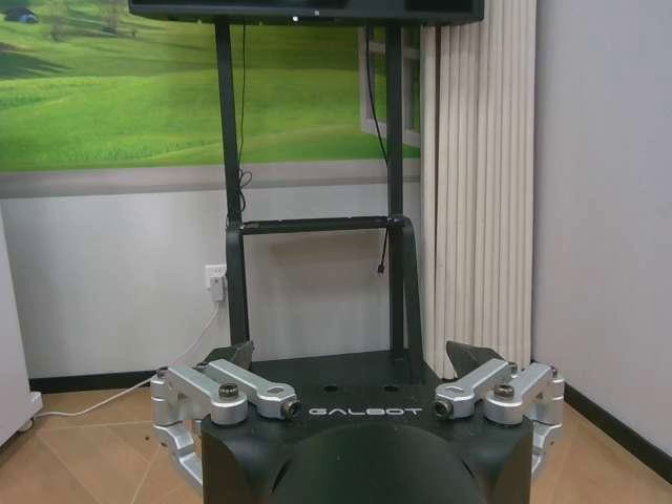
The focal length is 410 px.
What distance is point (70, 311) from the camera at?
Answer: The depth is 1.41 metres.
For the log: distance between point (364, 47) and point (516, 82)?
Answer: It's about 0.50 metres.
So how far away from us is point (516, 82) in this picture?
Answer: 1.29 metres.
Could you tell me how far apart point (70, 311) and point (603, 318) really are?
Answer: approx 1.68 metres
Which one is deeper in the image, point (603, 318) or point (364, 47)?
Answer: Looks like point (364, 47).
